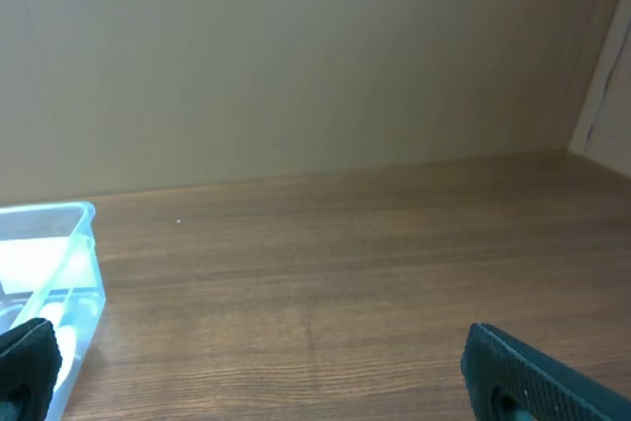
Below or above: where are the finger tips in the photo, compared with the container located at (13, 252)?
below
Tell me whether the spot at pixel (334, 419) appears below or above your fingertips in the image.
below
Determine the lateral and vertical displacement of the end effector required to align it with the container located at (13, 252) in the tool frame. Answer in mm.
left 233 and down 146
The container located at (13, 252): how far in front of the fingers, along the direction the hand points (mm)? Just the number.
255
